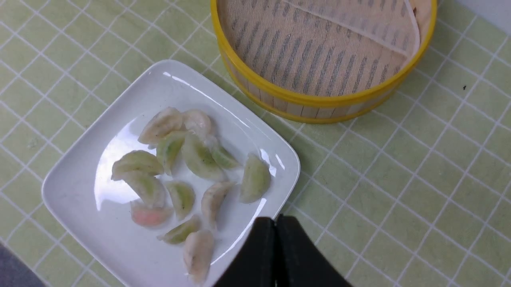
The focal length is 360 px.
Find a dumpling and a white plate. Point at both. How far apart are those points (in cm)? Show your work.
Dumpling: pixel (165, 122), depth: about 43.0 cm
White plate: pixel (86, 198), depth: about 42.7 cm
Gap in the image plane: about 12.8 cm
Depth gap = 43.0 - 42.7 = 0.3 cm
Straight-line distance = sqrt(gap in the image plane^2 + depth gap^2) = sqrt(12.8^2 + 0.3^2) = 12.8 cm
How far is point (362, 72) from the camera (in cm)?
43.9
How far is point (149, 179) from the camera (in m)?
0.422
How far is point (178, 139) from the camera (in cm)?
42.6
